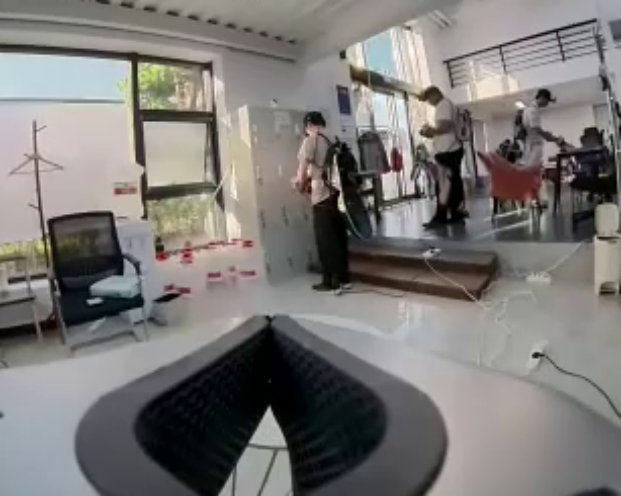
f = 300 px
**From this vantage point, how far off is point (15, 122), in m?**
about 1.773 m

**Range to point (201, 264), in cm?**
about 253.4 cm

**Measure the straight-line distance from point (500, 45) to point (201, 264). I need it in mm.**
about 6855 mm

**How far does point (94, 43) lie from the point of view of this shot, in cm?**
about 197.7 cm

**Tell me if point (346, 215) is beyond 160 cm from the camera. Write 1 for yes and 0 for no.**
1

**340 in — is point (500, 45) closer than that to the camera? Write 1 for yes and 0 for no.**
1

